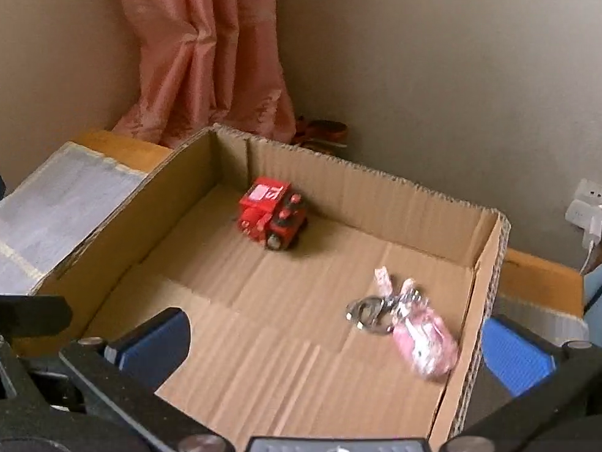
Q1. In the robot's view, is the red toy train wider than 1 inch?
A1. yes

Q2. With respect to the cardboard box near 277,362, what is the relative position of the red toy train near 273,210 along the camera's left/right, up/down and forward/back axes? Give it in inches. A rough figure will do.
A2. left by 0, up by 4, forward by 2

